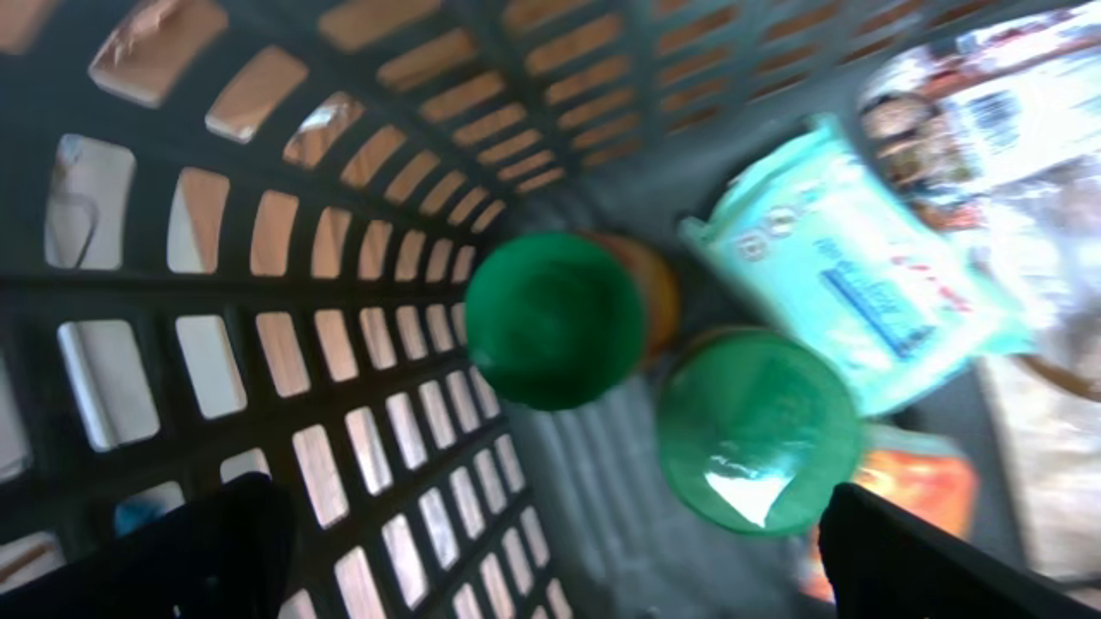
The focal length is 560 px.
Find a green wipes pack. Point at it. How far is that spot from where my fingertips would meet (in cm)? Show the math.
Where the fingertips would meet: at (546, 508), depth ≈ 9.5 cm
Green wipes pack: at (857, 282), depth ≈ 22.6 cm
Ahead = object depth - fingertip depth = 22.6 - 9.5 = 13.1 cm
Right of the fingertips ≈ 12.5 cm
Down from the fingertips ≈ -4.5 cm
Straight-line distance = √(ahead² + right² + down²) = √(13.1² + 12.5² + (-4.5)²) = 18.7 cm
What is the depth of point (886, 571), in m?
0.078
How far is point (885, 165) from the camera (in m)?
0.228
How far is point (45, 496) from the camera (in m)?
0.091
